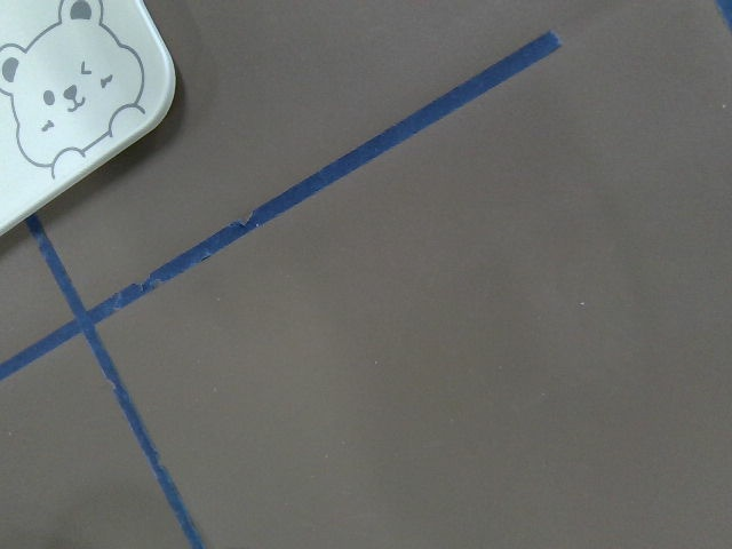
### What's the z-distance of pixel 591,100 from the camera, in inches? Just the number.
10.3

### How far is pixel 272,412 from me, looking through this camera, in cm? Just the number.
32.0

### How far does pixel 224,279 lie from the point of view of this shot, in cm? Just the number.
31.9

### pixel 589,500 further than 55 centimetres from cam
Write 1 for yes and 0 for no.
0

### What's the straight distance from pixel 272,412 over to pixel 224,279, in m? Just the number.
0.085

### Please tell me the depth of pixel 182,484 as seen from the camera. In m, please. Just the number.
0.340

